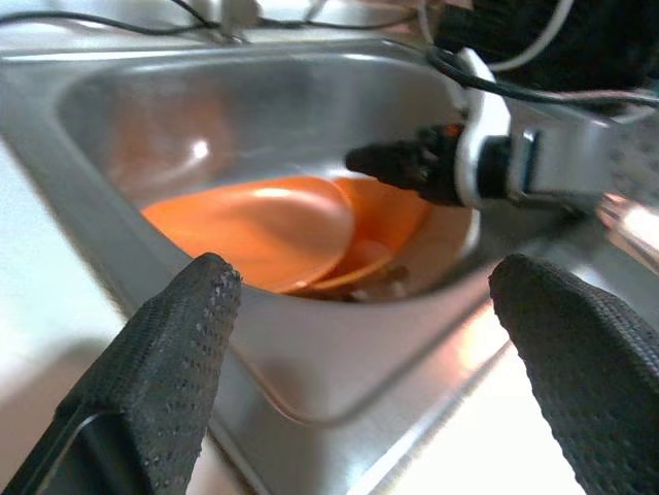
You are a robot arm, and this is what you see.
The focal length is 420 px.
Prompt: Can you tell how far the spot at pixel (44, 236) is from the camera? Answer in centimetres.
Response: 19.0 centimetres

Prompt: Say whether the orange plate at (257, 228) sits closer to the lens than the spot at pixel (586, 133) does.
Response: no

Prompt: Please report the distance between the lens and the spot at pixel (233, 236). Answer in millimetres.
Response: 437 millimetres

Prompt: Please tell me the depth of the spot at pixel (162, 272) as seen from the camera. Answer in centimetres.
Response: 17.5 centimetres

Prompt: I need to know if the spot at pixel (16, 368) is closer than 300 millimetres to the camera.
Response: yes

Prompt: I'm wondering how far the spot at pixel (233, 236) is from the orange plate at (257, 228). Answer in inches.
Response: 1.2 inches

